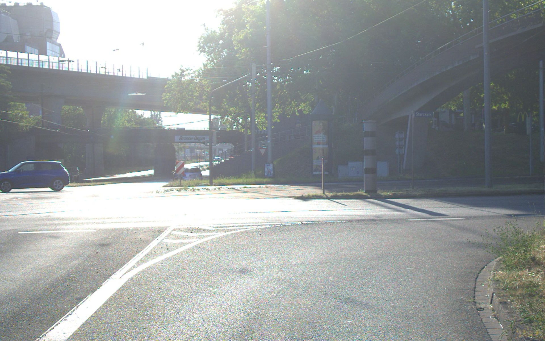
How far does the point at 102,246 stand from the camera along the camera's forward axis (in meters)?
16.2

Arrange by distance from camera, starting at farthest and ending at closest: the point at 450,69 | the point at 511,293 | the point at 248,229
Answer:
1. the point at 450,69
2. the point at 248,229
3. the point at 511,293

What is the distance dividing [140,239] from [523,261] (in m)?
7.66

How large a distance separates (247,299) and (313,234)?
26.9 feet

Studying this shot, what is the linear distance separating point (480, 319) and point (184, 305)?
9.58 ft

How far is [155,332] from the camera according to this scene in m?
8.42

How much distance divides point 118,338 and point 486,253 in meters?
8.64

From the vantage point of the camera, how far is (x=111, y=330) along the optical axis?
844cm

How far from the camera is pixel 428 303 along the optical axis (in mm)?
10197

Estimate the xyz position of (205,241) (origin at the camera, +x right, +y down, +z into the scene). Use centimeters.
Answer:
(-114, 128, 1685)

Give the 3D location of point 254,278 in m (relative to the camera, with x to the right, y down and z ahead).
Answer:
(-0.20, 1.36, 12.02)

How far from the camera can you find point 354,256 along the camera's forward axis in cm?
1461

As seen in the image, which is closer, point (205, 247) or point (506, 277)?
point (506, 277)

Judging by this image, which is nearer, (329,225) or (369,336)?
(369,336)

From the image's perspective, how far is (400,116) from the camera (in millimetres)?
76150

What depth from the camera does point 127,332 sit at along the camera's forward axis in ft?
27.5

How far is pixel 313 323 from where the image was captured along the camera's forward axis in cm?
891

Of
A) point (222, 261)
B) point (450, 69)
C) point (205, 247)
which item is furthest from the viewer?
point (450, 69)

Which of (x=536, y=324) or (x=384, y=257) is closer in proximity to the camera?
(x=536, y=324)

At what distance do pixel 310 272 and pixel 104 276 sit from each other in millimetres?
2658

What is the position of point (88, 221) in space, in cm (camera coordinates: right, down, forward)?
(-408, 121, 2174)

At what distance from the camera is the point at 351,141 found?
247ft

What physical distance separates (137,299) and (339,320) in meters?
2.35
